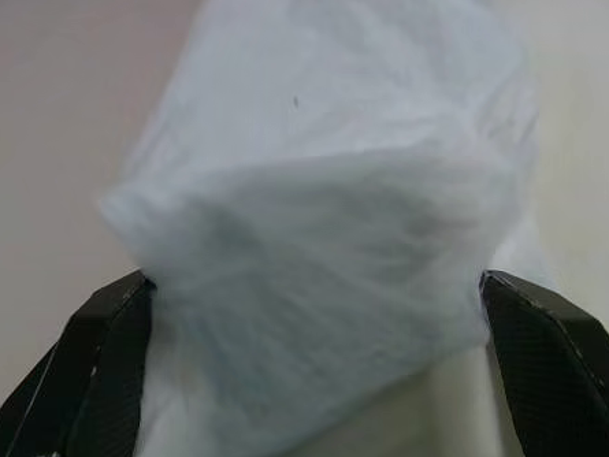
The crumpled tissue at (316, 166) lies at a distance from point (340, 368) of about 4 cm.
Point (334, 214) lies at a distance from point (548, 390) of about 4 cm.
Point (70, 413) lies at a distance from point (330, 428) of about 5 cm.
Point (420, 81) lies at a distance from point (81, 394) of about 8 cm.
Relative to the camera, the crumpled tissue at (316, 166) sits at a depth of 10 cm.
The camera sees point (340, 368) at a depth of 10 cm.
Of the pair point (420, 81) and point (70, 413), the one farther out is point (420, 81).
